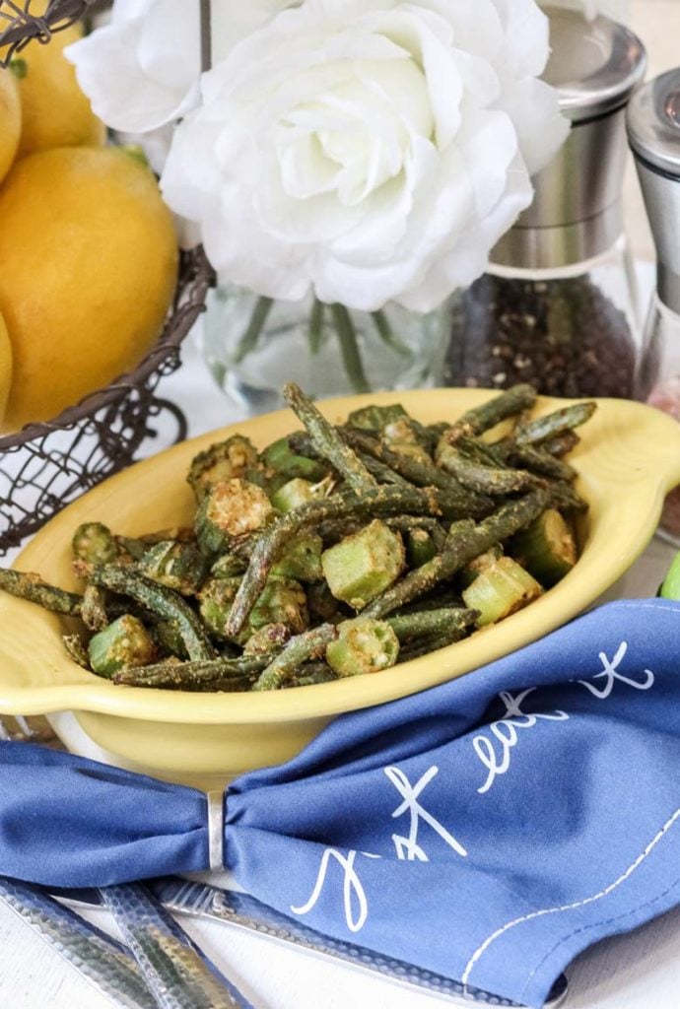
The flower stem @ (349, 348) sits 85 centimeters from the camera.
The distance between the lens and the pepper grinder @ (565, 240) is 84 centimeters.
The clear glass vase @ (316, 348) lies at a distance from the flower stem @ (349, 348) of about 2 centimeters.
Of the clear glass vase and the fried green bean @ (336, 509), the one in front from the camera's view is the fried green bean.
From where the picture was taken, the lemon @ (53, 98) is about 79 centimeters away.
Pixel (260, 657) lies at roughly 69 centimeters from the camera.
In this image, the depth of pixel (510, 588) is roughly 70 centimeters.
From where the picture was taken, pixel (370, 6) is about 74 centimeters away.
